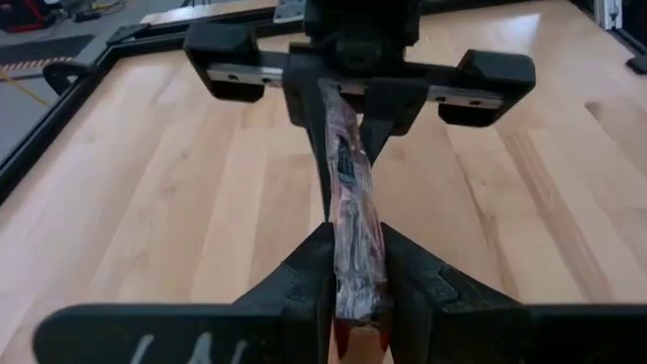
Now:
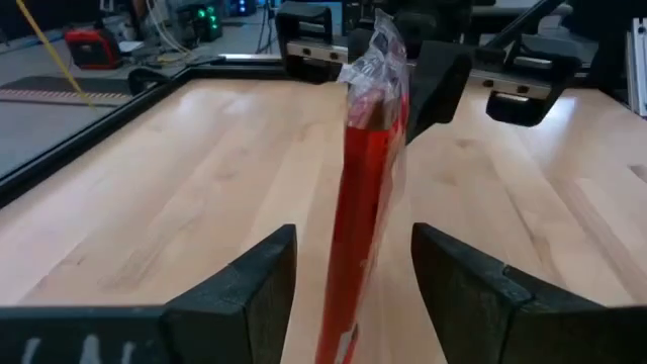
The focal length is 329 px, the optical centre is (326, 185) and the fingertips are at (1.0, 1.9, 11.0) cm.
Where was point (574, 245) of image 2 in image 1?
[521, 219]
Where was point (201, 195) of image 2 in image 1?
[147, 220]
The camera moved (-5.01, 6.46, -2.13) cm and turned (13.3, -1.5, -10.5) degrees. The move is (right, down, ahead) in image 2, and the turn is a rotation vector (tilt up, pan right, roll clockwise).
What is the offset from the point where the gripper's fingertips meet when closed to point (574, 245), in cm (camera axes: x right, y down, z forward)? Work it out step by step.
Match in image 1: (521, 219)
Lens distortion: small
Without the rotation = (521, 219) rotated by (-13.3, 1.5, 10.5) degrees = (529, 340)
Shift in y = 340 − 245 = 95 px
Pixels from centre = 340 − 185 = 155 px
Depth = (focal length × move down − pixels from centre × move ahead) ÷ shift = (329 × 6.46 − 155 × (-2.13)) ÷ 95 = (2125.34 − (-330.15)) ÷ 95 = 2455.49 ÷ 95 = 25.8 cm
Right of the camera ≈ 19.8 cm
Down from the camera ≈ 4.8 cm
Offset = (right, down, depth) − fingertips = (19.8, 4.8, 25.8) − (1.0, 1.9, 11.0) = (18.8, 2.9, 14.8) cm
Between the fingers? no
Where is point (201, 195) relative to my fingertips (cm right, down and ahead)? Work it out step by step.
Match in image 1: (147, 220)
Lens distortion: small
Without the rotation = (147, 220) rotated by (-13.3, 1.5, 10.5) degrees = (140, 265)
Shift in y = 265 − 195 = 70 px
Pixels from centre = 265 − 185 = 80 px
Depth = (focal length × move down − pixels from centre × move ahead) ÷ shift = (329 × 6.46 − 80 × (-2.13)) ÷ 70 = (2125.34 − (-170.4)) ÷ 70 = 2295.74 ÷ 70 = 32.8 cm
Right of the camera = (x − centre x) × depth ÷ focal length = (201 − 326) × 32.8 ÷ 329 = -12.5 cm
Down from the camera = (y − centre y) × depth ÷ focal length = (195 − 185) × 32.8 ÷ 329 = 1.0 cm
Offset = (right, down, depth) − fingertips = (-12.5, 1.0, 32.8) − (1.0, 1.9, 11.0) = (-13.5, -0.9, 21.8) cm
Between the fingers? no
